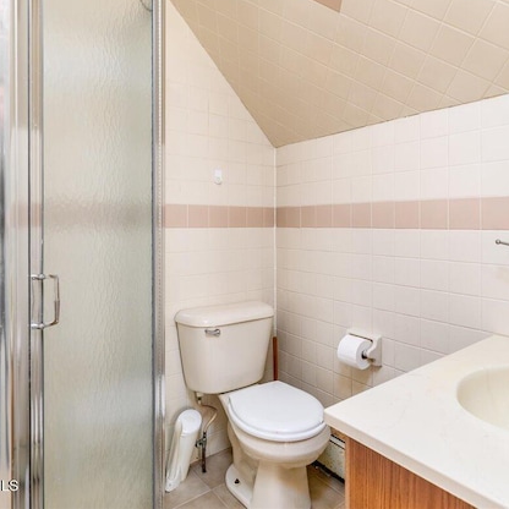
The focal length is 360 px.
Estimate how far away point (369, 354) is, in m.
1.581
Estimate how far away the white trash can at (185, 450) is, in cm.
164.6
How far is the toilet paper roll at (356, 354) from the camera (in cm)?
156.4
